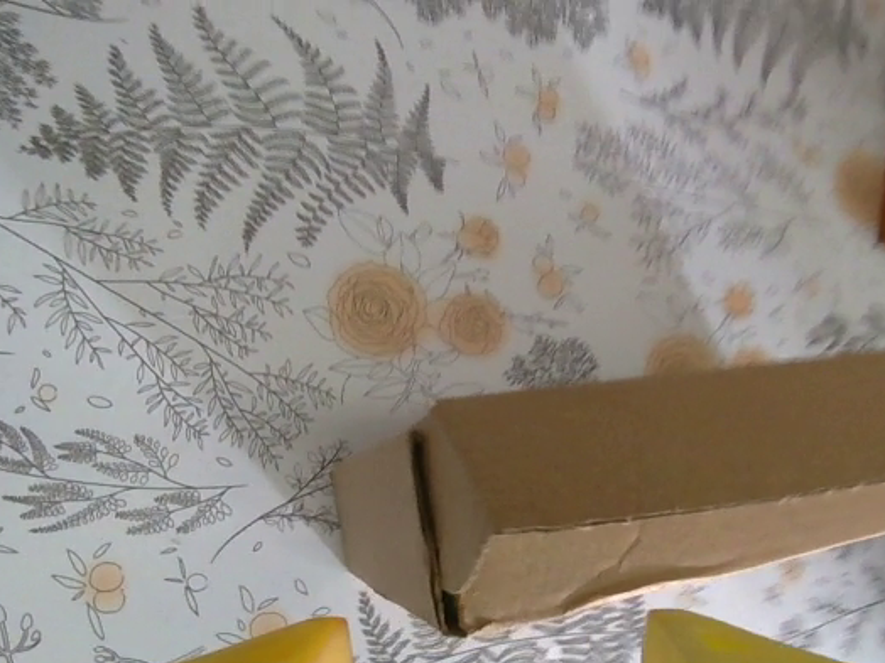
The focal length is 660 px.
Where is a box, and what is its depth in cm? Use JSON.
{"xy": [527, 505], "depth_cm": 10.5}
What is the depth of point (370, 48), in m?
0.285
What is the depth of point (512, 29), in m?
0.310
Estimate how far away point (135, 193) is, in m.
0.246
